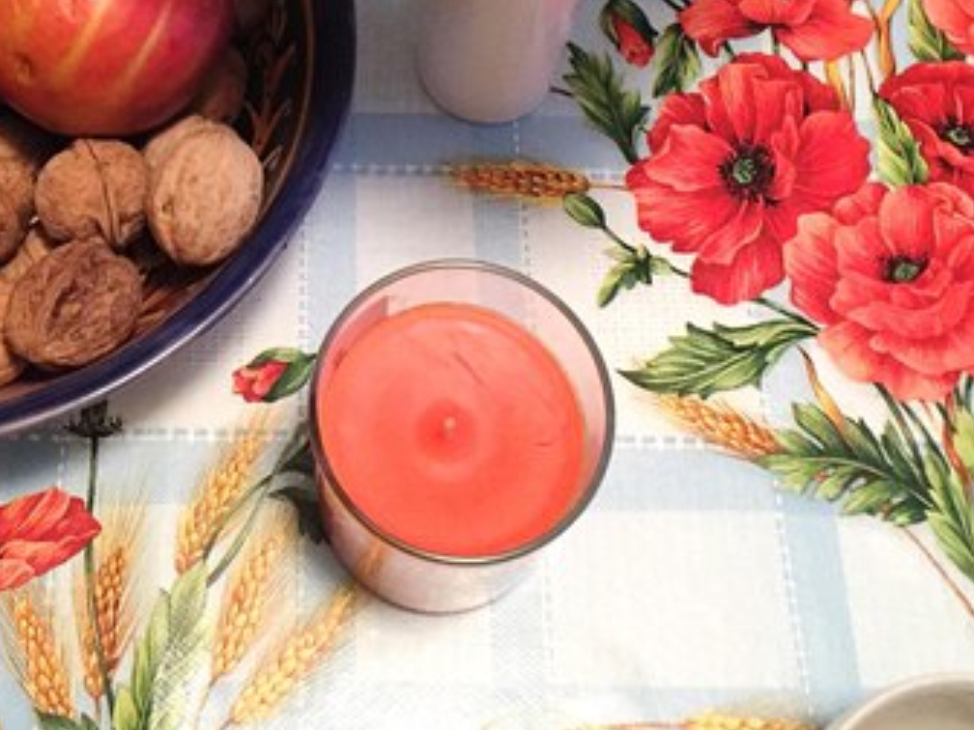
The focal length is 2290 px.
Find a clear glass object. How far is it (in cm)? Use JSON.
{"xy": [436, 566], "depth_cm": 56.9}
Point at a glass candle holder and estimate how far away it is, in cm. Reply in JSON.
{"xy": [456, 433], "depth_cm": 59.8}
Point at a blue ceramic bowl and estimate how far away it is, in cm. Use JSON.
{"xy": [271, 123], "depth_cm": 64.2}
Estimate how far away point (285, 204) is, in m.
0.60
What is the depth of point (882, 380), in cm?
64.1
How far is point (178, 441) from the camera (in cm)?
63.0
